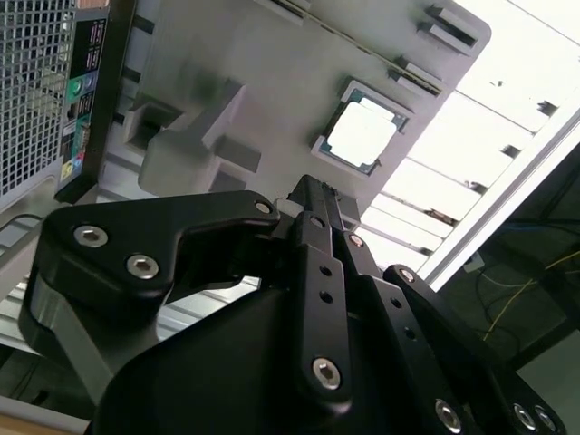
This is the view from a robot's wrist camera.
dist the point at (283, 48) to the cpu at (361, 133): 8.5 cm
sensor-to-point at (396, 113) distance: 27.1 cm
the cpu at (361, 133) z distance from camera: 27.6 cm
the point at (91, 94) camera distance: 27.0 cm
